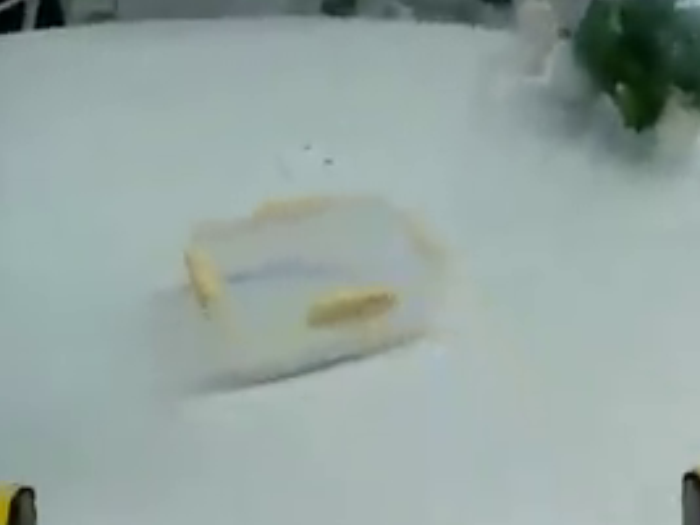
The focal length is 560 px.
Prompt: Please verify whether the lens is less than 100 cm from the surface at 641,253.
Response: Yes.

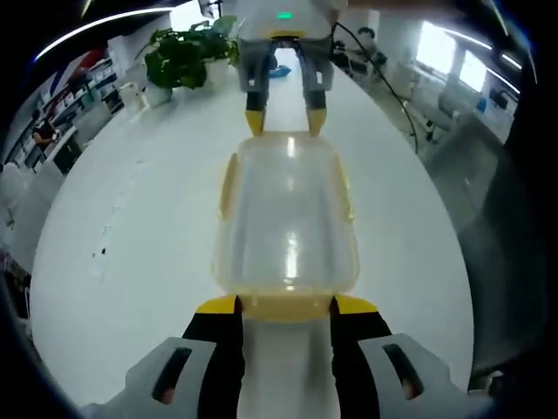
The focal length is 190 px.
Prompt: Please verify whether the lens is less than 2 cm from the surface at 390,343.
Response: No.

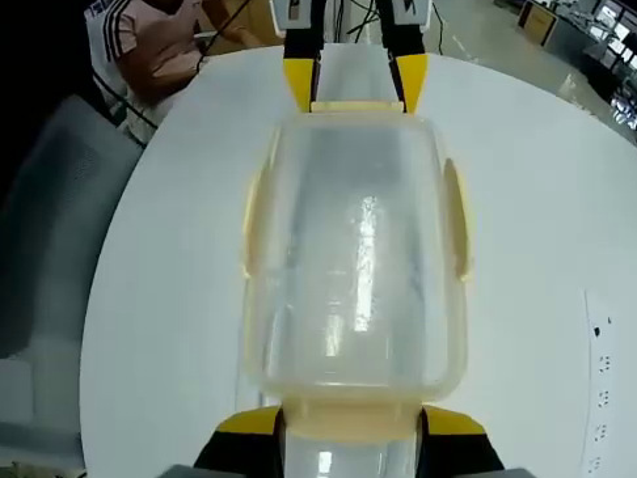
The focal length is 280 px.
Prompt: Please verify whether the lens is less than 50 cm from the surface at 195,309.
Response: Yes.

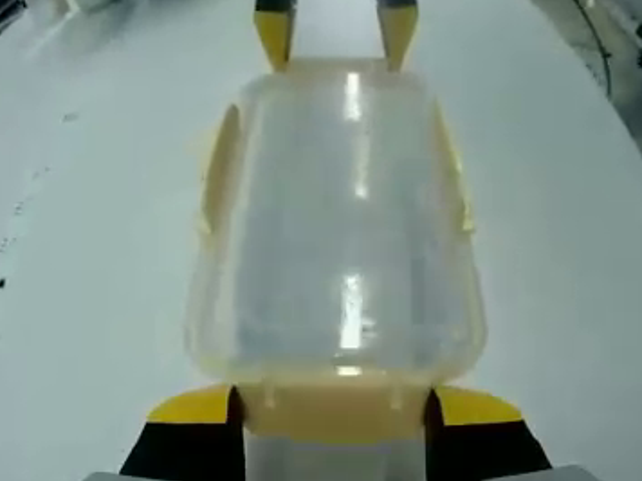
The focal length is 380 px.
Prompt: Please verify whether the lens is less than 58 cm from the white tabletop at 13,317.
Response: Yes.

